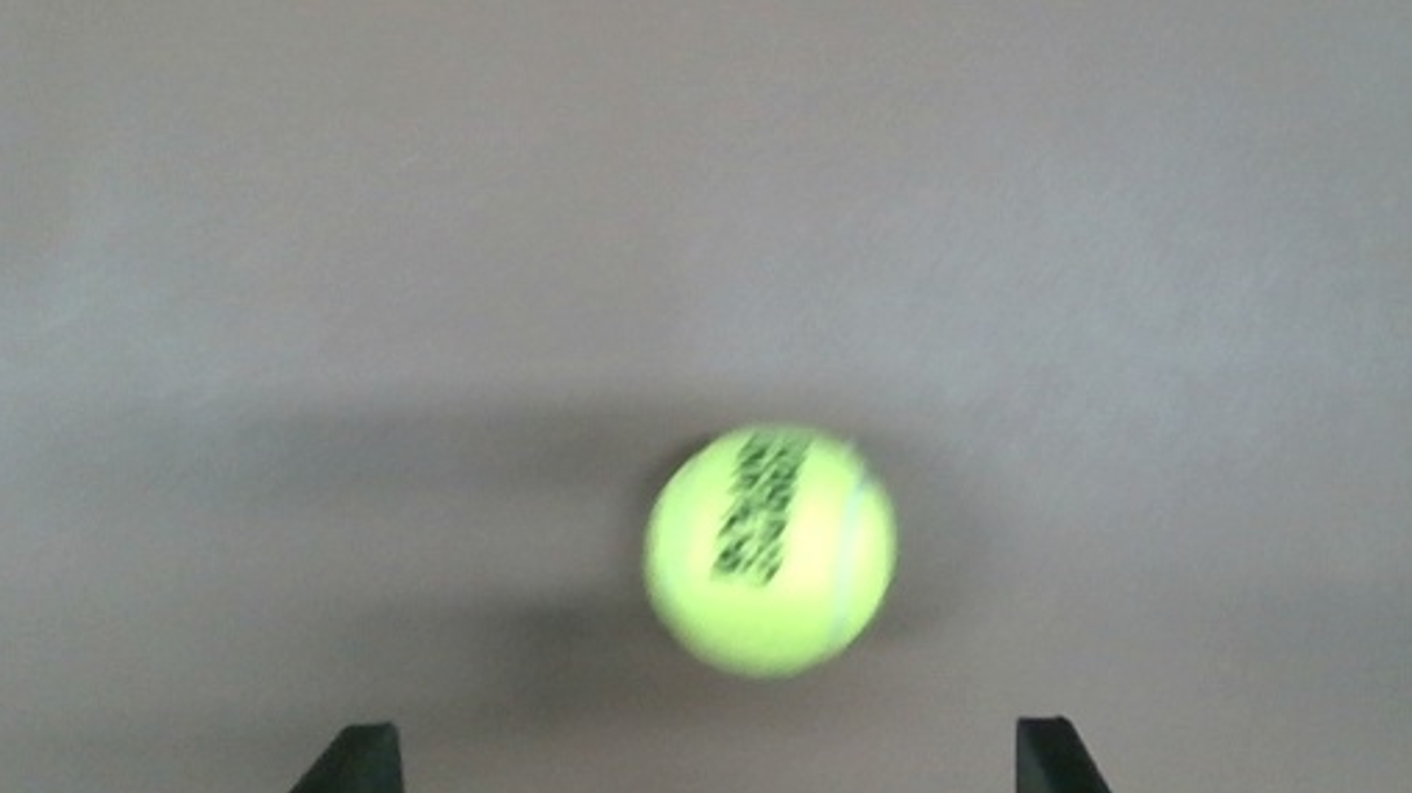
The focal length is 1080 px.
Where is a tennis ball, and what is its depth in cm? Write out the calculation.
Location: (770, 543)
Edges: (647, 552), (895, 552)
Span in the image = 895 - 647 = 248 px
True span ~ 6.9 cm
Distance from the camera = focal length * true span / span in the image = 1080 * 6.9 / 248 = 30.0 cm
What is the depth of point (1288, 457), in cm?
33.6
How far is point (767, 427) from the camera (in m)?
0.346
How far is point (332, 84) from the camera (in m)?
0.357
